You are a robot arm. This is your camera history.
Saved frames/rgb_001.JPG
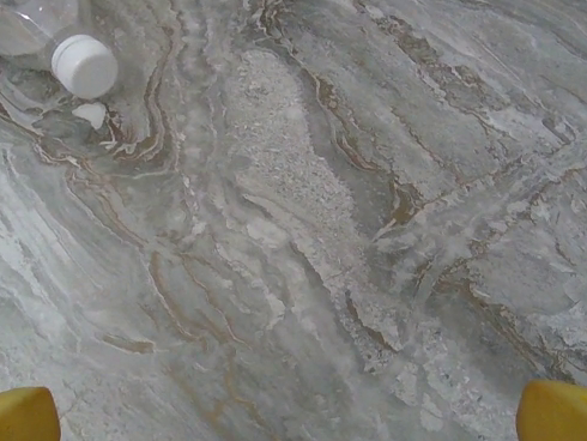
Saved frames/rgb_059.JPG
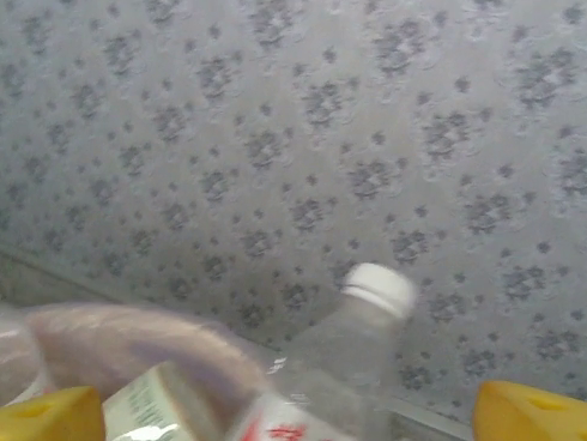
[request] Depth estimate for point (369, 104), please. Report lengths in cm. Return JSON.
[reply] {"result_cm": 42.8}
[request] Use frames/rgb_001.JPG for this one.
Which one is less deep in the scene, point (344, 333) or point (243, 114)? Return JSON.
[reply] {"result": "point (344, 333)"}
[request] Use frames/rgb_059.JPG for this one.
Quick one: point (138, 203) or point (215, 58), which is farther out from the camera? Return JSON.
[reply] {"result": "point (138, 203)"}
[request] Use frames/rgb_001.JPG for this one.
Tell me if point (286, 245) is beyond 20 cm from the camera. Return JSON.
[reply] {"result": true}
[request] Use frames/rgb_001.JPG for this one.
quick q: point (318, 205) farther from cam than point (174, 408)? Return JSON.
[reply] {"result": true}
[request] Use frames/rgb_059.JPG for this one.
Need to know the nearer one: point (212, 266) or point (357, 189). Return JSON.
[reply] {"result": "point (357, 189)"}
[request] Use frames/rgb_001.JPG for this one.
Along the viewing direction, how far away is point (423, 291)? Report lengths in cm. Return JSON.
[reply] {"result_cm": 25.7}
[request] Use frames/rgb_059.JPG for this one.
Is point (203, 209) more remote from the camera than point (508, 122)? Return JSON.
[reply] {"result": true}
